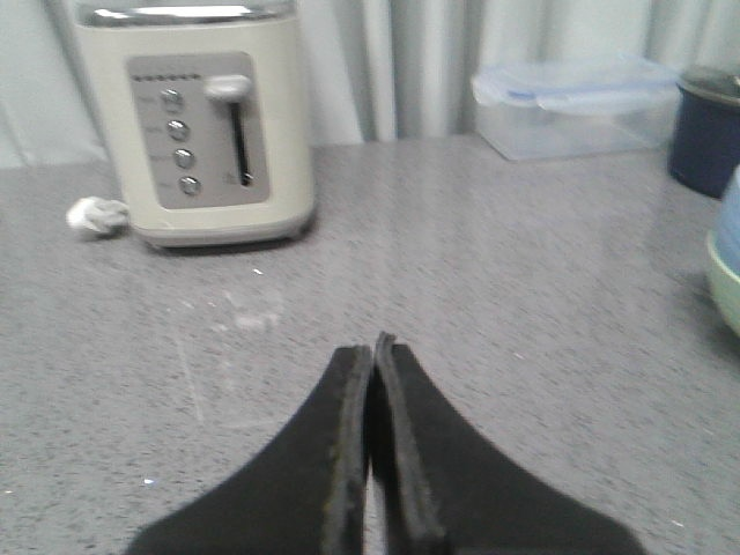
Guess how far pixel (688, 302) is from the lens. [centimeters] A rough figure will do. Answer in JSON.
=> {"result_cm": 38}
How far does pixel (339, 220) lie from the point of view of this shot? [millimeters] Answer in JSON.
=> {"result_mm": 509}
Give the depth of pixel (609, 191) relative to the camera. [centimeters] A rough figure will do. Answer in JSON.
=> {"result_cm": 55}
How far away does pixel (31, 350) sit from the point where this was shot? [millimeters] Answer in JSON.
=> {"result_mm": 358}
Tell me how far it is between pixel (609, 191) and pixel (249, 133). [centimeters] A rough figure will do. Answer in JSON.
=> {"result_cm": 35}
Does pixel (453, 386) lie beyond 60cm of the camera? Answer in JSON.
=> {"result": false}
